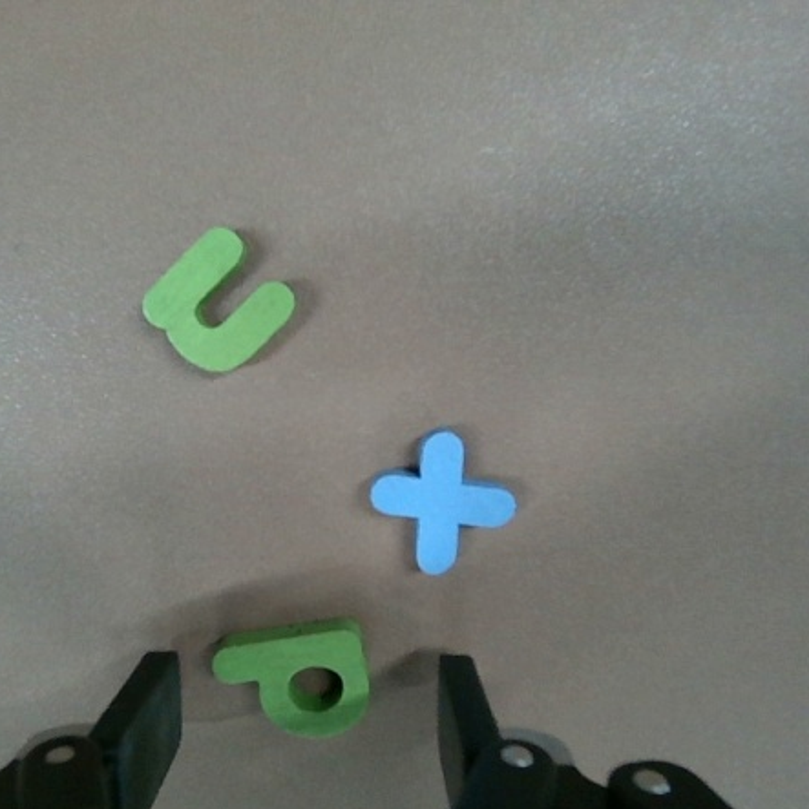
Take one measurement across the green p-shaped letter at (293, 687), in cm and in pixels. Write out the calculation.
True size ≈ 2.4 cm
Edges: (284, 626), (300, 735)
Size in pixels = √((300 − 284)² + (735 − 626)²) = 110 px
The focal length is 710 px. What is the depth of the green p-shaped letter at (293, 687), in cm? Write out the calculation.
Distance = focal length × true size ÷ size in pixels = 710 × 2.4 ÷ 110 = 15.5 cm
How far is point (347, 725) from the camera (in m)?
0.15
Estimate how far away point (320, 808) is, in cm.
16.3
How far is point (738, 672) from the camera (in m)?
0.16
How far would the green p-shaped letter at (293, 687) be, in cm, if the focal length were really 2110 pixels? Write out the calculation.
Distance = focal length × true size ÷ size in pixels = 2110 × 2.4 ÷ 110 = 46.0 cm
